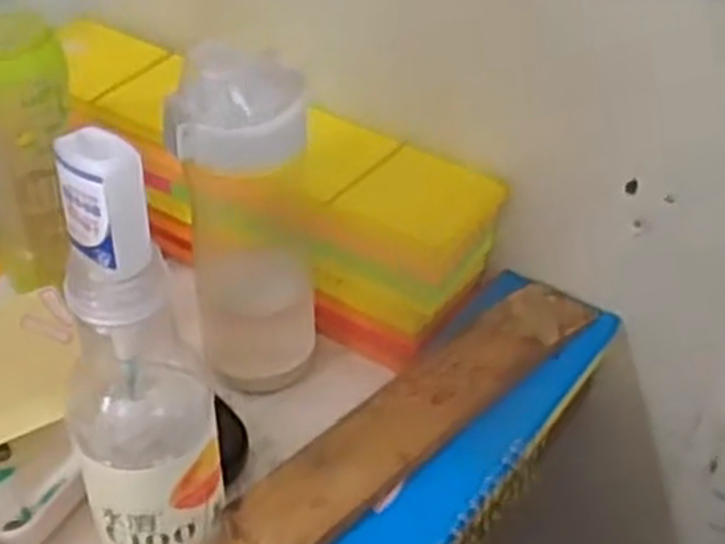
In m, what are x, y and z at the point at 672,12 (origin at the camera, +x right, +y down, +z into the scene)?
(0.144, -0.120, 0.481)

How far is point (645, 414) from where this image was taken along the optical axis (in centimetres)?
61.1

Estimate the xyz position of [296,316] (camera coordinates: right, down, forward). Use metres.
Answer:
(-0.037, 0.025, 0.582)

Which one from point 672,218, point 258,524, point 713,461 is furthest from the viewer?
point 713,461

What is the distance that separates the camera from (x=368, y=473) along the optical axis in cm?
48.7

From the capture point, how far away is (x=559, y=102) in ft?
1.801

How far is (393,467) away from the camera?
0.492 meters

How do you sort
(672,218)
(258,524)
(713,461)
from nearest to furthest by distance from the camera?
(258,524) → (672,218) → (713,461)

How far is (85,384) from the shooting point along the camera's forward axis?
1.362 ft

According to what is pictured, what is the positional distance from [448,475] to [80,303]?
0.203 m

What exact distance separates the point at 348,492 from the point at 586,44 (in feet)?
0.829

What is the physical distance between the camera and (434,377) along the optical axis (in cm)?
53.7

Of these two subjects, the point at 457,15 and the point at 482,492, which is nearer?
the point at 482,492

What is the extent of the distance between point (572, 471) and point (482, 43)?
0.953 ft

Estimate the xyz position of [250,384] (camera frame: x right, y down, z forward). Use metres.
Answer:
(-0.064, 0.064, 0.583)

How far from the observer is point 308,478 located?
1.574ft

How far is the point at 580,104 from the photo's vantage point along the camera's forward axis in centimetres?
54.1

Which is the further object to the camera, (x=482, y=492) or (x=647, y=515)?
(x=647, y=515)

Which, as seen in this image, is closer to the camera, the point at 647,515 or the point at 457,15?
the point at 457,15

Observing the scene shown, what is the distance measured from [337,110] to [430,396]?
0.201 metres

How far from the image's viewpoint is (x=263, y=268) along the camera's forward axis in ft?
1.879

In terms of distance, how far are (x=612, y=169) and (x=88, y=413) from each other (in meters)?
0.301

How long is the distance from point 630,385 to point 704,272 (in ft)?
0.309
